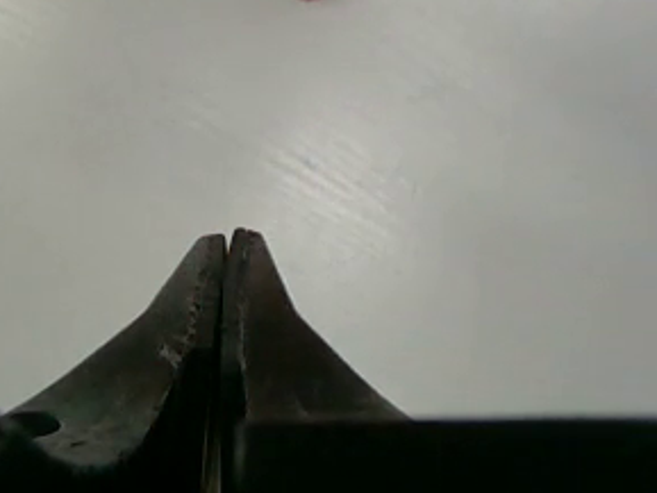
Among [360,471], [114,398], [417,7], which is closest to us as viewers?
[360,471]

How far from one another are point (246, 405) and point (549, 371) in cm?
23.1

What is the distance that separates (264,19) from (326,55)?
2.0 cm

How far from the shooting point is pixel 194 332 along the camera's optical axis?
0.331 feet

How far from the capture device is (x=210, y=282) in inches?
4.68

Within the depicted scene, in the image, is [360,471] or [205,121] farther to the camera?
[205,121]

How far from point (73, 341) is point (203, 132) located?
8.6 centimetres

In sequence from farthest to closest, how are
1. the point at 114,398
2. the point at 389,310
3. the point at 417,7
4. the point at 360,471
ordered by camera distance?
the point at 389,310 > the point at 417,7 > the point at 114,398 > the point at 360,471

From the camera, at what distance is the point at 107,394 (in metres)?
0.084

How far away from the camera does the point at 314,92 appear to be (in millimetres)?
256

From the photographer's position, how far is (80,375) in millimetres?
90

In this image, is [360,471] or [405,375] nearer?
[360,471]

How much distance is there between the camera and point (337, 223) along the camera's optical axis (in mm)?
275

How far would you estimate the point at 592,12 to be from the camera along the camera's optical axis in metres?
0.246

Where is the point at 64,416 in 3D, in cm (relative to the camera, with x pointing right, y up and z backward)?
(-2.2, -1.4, -7.7)

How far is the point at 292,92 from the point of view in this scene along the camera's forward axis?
0.841 ft

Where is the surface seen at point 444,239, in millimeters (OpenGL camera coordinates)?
(35, 3, -277)

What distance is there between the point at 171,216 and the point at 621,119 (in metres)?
0.135

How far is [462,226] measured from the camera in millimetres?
275

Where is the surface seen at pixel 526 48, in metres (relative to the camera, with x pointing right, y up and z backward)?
(0.055, 0.055, -0.250)

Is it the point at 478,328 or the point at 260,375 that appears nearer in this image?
the point at 260,375

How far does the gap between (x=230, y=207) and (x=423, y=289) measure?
65mm
